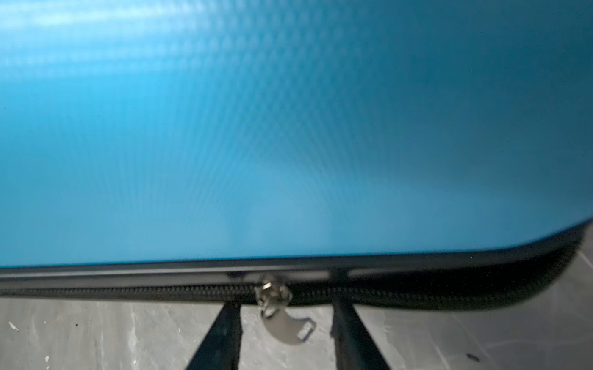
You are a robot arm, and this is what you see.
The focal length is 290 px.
the spot at (102, 359) depth value	24.0 centimeters
the spot at (395, 353) depth value	18.5 centimeters
viewer distance to the spot at (553, 343)	16.6 centimeters
the spot at (167, 347) camera distance	22.7 centimeters
dist the spot at (352, 314) to the spot at (484, 354)	12.5 centimeters
point-to-point distance the spot at (466, 338)–the spot at (167, 347)	20.3 centimeters
